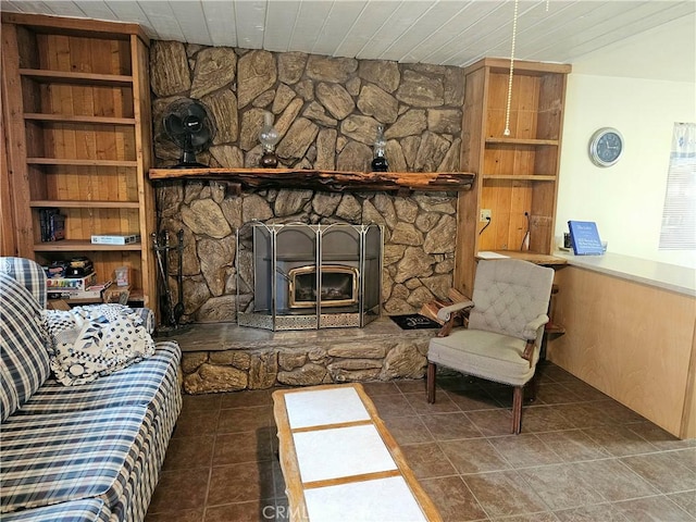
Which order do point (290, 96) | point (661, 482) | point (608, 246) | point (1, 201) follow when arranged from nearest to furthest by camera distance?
1. point (661, 482)
2. point (1, 201)
3. point (290, 96)
4. point (608, 246)

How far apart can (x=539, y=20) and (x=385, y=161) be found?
1.34m

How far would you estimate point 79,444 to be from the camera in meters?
1.54

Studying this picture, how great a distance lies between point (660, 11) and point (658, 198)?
2.18 metres

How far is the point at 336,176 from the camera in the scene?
3125 millimetres

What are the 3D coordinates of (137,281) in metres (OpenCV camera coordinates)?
(-1.53, 0.15, 3.19)

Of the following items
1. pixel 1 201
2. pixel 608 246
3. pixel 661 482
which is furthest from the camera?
pixel 608 246

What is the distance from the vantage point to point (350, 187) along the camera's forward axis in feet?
10.8

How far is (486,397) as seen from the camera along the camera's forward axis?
3037 millimetres

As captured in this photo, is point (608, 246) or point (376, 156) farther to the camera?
point (608, 246)

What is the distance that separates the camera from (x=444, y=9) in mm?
2367

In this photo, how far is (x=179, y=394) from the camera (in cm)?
262

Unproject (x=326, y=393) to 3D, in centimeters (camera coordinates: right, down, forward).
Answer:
(-10, 65, 216)

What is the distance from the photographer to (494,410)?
9.36 ft

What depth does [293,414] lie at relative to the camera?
1947 millimetres

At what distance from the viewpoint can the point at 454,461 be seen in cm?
229

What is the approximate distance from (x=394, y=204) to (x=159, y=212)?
179 centimetres

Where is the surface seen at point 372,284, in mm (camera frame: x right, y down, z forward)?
(195, 186, 3488)

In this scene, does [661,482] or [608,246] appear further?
[608,246]

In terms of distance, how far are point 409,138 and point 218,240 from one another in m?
1.71

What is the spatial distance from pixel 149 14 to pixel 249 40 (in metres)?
0.66

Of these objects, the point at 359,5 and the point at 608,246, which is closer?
the point at 359,5

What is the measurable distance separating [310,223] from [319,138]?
0.66 meters
